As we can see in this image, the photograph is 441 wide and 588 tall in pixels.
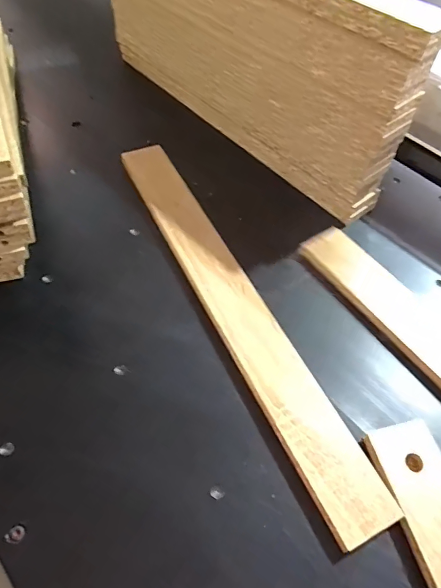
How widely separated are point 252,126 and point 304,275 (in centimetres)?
23.4

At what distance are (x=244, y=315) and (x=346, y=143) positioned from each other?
0.219 metres

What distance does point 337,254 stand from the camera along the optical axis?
0.465m

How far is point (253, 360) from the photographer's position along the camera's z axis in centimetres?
37.4

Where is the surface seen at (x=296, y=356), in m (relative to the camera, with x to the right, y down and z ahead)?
(0.068, 0.055, 0.378)

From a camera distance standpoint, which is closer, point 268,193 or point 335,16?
point 335,16

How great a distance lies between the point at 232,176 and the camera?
38.78 inches

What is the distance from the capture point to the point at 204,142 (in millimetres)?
948

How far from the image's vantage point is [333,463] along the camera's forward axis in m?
0.326

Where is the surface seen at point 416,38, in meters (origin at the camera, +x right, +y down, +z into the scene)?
(0.169, -0.220, 0.365)

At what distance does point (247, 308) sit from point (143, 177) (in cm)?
21.1

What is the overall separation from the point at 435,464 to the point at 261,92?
44.7cm

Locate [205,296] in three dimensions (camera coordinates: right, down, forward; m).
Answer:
(-0.015, 0.002, 0.416)

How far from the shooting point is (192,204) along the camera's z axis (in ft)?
1.532

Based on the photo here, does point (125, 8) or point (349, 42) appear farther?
point (125, 8)

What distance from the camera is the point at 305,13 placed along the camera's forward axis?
1.399 ft

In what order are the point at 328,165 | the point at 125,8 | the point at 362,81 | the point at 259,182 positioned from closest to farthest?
the point at 362,81
the point at 328,165
the point at 125,8
the point at 259,182

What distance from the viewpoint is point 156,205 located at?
47.4cm

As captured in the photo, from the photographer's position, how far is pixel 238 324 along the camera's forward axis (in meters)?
0.397

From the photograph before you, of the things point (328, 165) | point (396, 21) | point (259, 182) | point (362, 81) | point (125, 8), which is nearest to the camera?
point (396, 21)

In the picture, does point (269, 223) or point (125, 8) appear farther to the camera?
point (269, 223)

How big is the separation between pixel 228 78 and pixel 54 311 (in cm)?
37.2

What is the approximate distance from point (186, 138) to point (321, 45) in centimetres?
56.4
